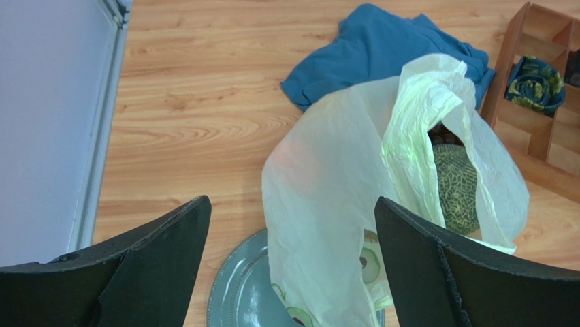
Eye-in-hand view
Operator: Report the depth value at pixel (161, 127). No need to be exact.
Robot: ~48 cm
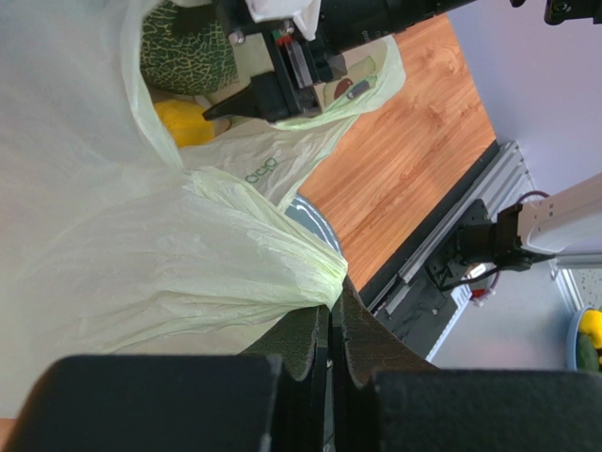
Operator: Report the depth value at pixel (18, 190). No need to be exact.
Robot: ~30 cm
